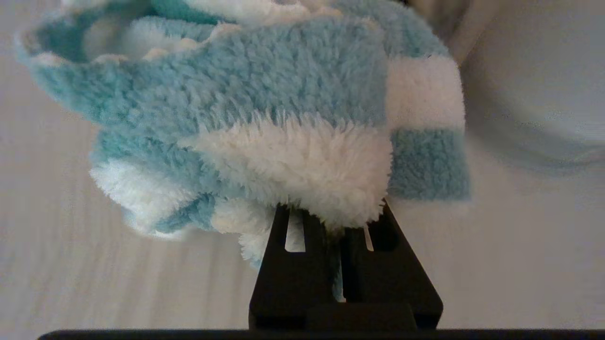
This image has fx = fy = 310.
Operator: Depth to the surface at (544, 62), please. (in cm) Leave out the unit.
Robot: 19
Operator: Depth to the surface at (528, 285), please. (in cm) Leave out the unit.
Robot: 23
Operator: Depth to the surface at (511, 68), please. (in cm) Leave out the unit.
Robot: 20
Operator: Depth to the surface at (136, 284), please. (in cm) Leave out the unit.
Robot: 22
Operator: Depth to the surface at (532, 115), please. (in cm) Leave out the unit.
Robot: 21
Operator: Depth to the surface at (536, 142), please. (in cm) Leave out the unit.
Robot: 23
